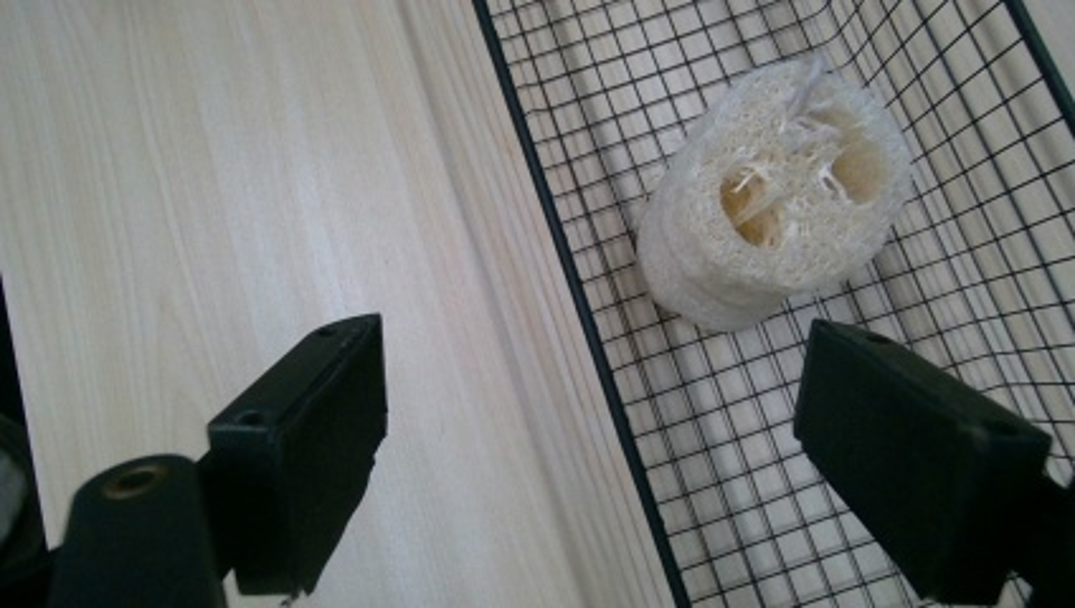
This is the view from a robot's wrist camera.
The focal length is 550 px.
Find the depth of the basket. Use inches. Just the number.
9.6
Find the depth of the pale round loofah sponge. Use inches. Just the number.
5.8
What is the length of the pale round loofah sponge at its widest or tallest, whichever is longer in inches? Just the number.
3.7
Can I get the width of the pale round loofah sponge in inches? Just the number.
2.2
